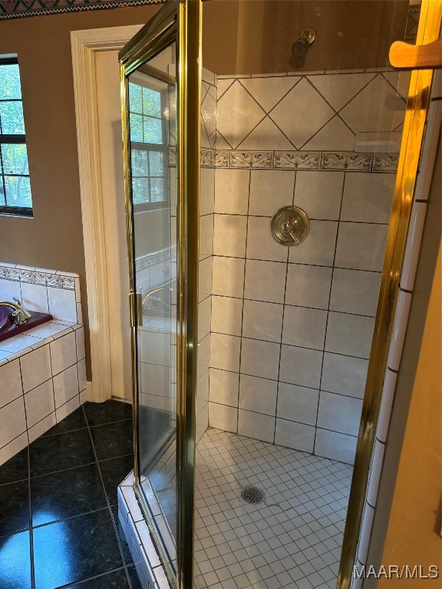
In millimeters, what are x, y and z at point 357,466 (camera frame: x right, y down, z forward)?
(310, 390, 932)

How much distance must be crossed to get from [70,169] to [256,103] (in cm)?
110

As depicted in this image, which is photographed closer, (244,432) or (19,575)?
(19,575)

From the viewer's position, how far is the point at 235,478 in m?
1.97

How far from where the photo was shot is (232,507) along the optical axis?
1802 mm

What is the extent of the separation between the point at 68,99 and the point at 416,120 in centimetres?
197

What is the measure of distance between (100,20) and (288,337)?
181 cm

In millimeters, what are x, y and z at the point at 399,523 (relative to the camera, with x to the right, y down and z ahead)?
(323, 414, 745)

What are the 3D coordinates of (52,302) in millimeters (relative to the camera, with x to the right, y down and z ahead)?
(-1044, 50, 2551)

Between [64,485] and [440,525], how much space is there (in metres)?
1.75

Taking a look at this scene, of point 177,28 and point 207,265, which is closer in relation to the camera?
point 177,28

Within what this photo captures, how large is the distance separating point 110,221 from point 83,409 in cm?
118

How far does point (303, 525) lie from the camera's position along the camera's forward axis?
173 centimetres

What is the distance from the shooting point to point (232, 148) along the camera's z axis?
1917 mm

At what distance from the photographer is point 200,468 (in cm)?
205

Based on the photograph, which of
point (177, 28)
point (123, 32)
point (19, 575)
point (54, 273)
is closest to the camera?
point (177, 28)

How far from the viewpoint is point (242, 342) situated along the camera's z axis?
85.2 inches

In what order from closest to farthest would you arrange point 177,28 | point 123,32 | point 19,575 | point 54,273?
point 177,28 → point 19,575 → point 123,32 → point 54,273

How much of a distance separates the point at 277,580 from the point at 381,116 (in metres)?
1.80

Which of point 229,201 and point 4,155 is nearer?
point 229,201

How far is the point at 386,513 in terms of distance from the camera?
31.3 inches

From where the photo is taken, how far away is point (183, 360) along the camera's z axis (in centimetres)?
113

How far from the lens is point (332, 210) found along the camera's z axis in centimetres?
183
